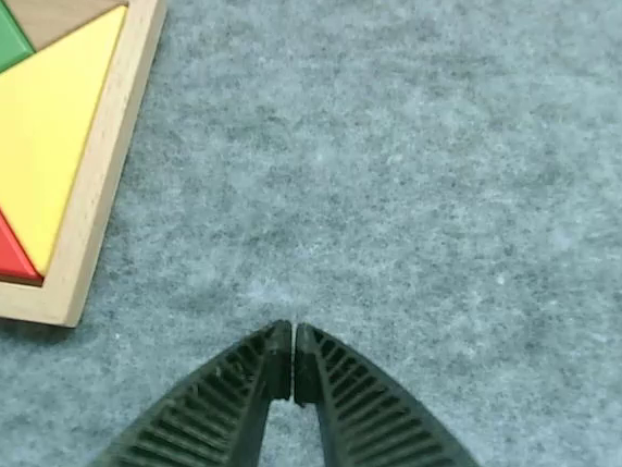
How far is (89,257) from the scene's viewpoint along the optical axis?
0.491ft

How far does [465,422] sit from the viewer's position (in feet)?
0.459

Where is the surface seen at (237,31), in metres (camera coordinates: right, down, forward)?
(-0.026, -0.072, 0.177)

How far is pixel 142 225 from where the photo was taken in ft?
0.517

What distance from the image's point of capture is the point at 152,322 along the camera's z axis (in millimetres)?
149

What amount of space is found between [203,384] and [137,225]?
0.076 meters

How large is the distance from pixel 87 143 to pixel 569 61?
0.536ft

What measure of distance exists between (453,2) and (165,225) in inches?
5.04

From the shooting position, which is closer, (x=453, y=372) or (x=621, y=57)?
(x=453, y=372)

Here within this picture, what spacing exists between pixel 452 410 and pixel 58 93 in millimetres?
157

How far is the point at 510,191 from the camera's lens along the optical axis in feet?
0.517

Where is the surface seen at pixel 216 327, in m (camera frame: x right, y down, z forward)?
(-0.028, 0.028, 0.148)

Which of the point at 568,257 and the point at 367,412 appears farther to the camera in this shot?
the point at 568,257

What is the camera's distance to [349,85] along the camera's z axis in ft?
0.557

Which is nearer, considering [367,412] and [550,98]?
[367,412]

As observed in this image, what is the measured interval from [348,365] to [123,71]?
12.1cm

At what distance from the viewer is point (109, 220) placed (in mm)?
159

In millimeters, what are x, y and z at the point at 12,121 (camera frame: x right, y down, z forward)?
(-94, -35, 159)

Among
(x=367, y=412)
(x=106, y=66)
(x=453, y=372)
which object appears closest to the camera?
(x=367, y=412)

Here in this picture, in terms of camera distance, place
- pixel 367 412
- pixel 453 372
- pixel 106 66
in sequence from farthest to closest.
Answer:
pixel 106 66 → pixel 453 372 → pixel 367 412

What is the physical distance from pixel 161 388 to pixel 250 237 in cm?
5.1

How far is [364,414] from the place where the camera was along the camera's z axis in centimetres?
9.2

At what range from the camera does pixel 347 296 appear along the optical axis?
0.150 metres
